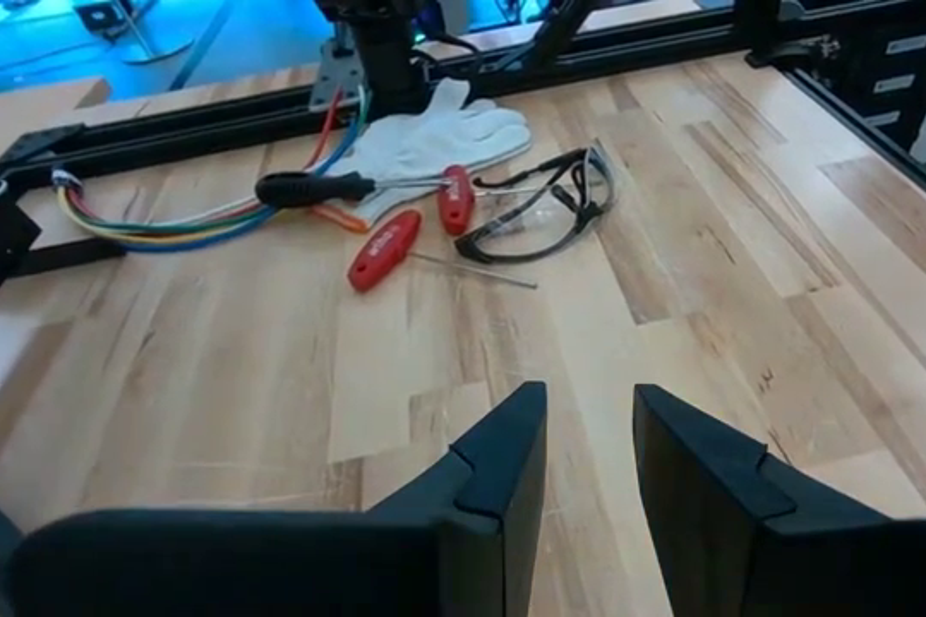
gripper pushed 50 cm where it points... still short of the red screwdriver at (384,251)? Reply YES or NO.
NO
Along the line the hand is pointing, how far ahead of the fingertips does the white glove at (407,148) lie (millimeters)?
381 mm
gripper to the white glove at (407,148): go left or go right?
left
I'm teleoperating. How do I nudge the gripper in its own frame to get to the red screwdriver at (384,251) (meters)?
0.117 m left, then 0.033 m down, then 0.271 m forward
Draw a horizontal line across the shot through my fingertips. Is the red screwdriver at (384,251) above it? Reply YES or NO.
YES
